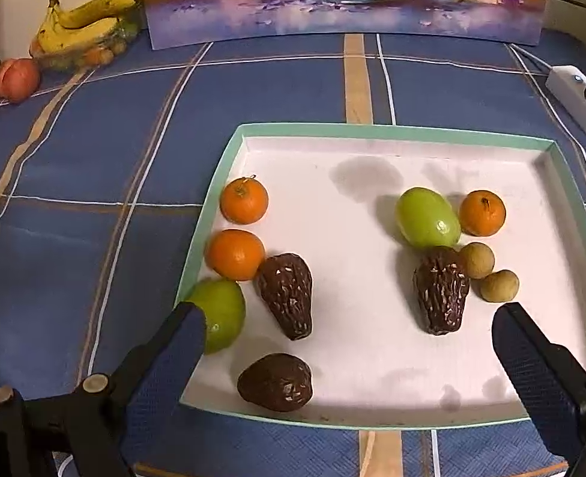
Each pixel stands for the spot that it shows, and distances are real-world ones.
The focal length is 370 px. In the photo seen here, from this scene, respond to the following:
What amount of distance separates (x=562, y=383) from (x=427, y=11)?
1.619 ft

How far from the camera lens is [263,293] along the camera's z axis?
0.233 meters

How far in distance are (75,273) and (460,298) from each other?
0.985 ft

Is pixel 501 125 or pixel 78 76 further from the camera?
pixel 78 76

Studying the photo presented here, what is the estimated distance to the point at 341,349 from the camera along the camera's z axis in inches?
8.86

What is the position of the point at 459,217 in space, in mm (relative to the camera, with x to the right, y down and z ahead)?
(123, -14, 255)

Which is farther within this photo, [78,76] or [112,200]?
[78,76]

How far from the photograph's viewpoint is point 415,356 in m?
0.215

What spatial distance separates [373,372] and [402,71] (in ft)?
1.065

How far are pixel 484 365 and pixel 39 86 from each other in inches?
28.43

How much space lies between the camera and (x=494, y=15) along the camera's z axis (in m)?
0.385

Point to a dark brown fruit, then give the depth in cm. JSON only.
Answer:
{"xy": [442, 290], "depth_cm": 20.9}

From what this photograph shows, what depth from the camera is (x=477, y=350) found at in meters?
0.210

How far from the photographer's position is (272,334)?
0.236 m

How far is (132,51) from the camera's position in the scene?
49.5 centimetres

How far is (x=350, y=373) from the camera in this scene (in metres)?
0.216

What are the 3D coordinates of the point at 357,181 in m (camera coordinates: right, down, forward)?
(0.053, -0.046, 0.297)

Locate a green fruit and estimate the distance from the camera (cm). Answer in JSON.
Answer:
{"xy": [223, 314], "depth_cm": 21.6}

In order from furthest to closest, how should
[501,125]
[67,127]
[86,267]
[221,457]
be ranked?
1. [67,127]
2. [501,125]
3. [86,267]
4. [221,457]
